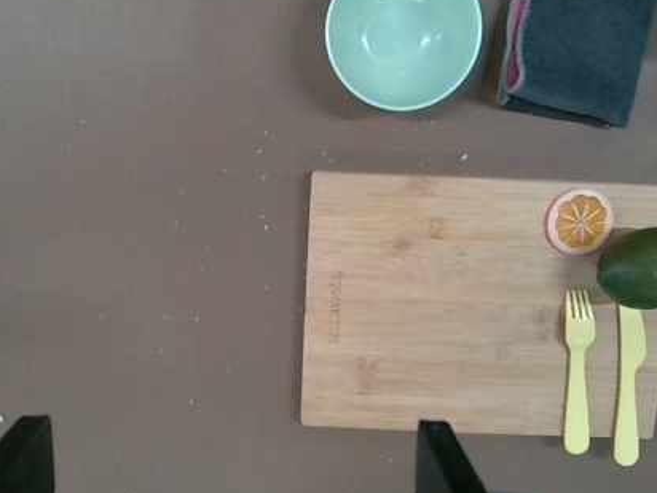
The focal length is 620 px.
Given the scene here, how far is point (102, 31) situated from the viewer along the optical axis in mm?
502

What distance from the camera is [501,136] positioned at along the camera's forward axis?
539mm

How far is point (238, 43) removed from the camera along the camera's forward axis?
1.674ft

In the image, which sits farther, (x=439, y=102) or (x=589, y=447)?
(x=589, y=447)

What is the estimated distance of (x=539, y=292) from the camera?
0.560 m

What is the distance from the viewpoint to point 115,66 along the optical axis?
510 millimetres

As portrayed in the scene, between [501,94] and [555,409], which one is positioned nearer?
[501,94]

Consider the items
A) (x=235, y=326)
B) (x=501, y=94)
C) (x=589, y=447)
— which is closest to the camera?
(x=501, y=94)

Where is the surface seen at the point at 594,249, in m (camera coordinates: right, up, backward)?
(0.228, -0.002, -0.549)

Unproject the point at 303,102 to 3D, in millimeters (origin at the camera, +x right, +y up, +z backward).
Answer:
(-22, 124, -524)

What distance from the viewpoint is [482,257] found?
550 millimetres

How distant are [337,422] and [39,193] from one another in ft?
1.121

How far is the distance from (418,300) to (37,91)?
0.381 meters

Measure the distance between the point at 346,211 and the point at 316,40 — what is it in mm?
147

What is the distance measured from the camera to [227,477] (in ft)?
1.988

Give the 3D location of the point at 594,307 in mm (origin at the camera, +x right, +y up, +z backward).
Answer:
(233, -53, -566)

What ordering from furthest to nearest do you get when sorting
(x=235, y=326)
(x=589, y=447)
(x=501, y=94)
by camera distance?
(x=589, y=447)
(x=235, y=326)
(x=501, y=94)

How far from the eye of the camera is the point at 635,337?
1.875ft

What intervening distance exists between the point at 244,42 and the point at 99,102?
13.7 centimetres

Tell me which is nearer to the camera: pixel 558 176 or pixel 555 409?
pixel 558 176

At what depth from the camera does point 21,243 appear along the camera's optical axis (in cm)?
54.2

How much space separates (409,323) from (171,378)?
0.227m

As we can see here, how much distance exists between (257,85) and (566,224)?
290 mm
